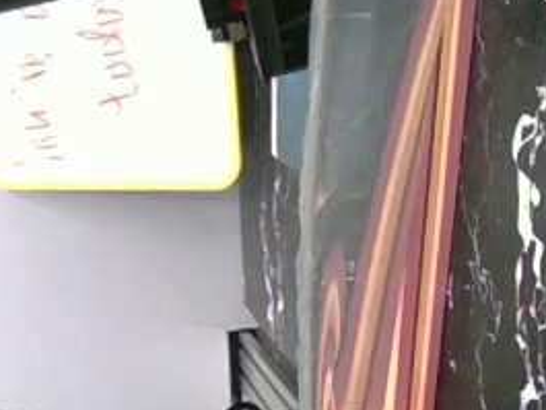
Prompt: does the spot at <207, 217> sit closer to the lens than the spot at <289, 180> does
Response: nope

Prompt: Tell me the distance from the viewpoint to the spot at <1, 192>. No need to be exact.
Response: 900 mm

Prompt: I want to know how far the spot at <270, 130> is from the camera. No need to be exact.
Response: 748 mm

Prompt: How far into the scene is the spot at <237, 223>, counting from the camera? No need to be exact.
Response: 949 mm

